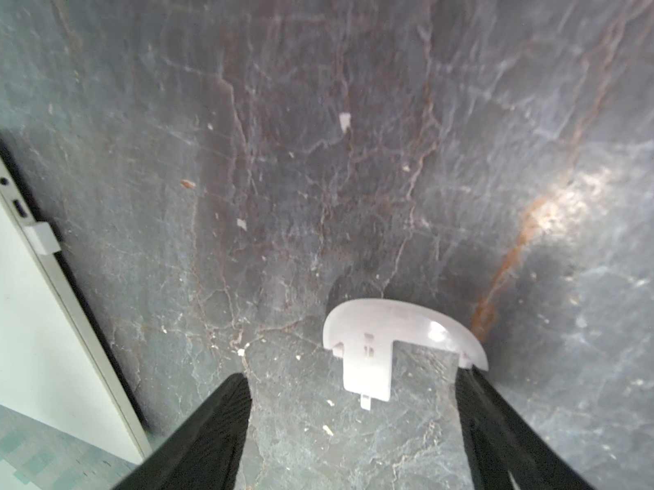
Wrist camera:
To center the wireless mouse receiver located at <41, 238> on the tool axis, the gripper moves 0.155 m to the left and 0.026 m up.
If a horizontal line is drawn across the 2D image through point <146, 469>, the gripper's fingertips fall above it.
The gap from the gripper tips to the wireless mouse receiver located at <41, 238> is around 0.167 m.
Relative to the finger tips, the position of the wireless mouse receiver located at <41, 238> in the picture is higher.
